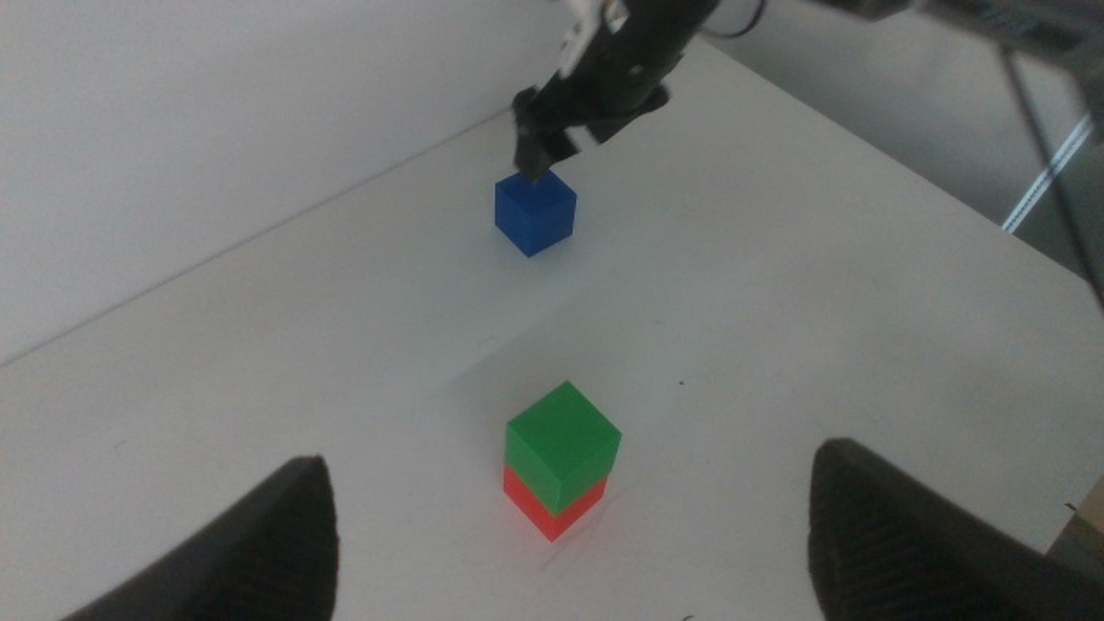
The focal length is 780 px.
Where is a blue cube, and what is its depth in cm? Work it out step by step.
Position in the image: (535, 206)
Edge pixels: (495, 213), (573, 213)
Span in the image = 573 - 495 = 78 px
True span ≈ 7.1 cm
Distance from the camera = focal length · true span / span in the image = 780 · 7.1 / 78 = 71.0 cm
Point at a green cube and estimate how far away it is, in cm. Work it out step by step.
Position in the image: (561, 437)
Edge pixels: (529, 409), (594, 483)
Span in the image = √((594 - 529)² + (483 - 409)²) = 98 px
True span ≈ 6.5 cm
Distance from the camera = focal length · true span / span in the image = 780 · 6.5 / 98 = 51.7 cm
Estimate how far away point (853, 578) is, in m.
0.10
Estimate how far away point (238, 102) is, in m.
0.59
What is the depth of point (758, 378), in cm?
62.9
